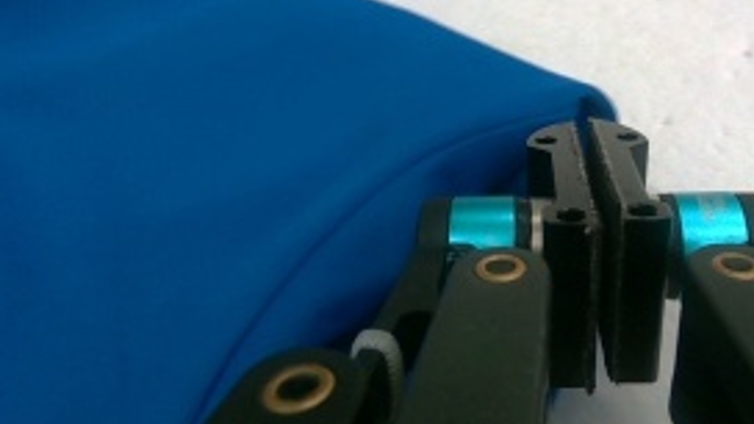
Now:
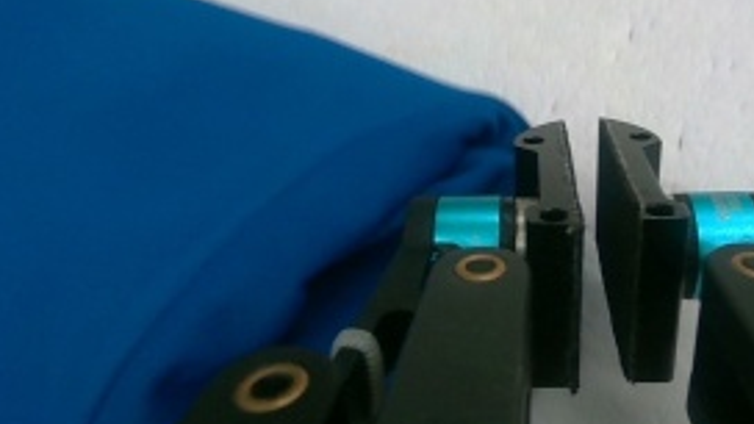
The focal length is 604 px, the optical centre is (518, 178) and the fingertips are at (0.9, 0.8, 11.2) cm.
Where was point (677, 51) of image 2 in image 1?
out of view
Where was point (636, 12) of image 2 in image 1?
out of view
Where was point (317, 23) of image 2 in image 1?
[417, 6]
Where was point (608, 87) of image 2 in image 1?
[726, 106]
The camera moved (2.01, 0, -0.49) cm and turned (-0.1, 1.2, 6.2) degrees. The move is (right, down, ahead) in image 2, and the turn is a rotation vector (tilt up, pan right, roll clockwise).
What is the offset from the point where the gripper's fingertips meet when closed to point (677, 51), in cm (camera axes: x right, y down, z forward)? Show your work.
Match in image 1: out of view, so can't triangulate
Estimated depth ~ 14.1 cm
Right of the camera = (x - centre x) * depth / focal length = (677 - 518) * 14.1 / 604 = 3.7 cm
Down from the camera = (y - centre y) * depth / focal length = (51 - 178) * 14.1 / 604 = -3.0 cm
Offset = (right, down, depth) - fingertips = (3.7, -3.0, 14.1) - (0.9, 0.8, 11.2) = (2.8, -3.8, 2.9) cm
If I closed now, would that point be between the fingertips? no
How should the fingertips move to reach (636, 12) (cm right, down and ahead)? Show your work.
Match in image 1: out of view, so can't triangulate
Estimated depth ~ 14.9 cm
Right of the camera = (x - centre x) * depth / focal length = (636 - 518) * 14.9 / 604 = 2.9 cm
Down from the camera = (y - centre y) * depth / focal length = (12 - 178) * 14.9 / 604 = -4.1 cm
Offset = (right, down, depth) - fingertips = (2.9, -4.1, 14.9) - (0.9, 0.8, 11.2) = (2.0, -4.9, 3.7) cm
If I closed now, would that point be between the fingertips? no
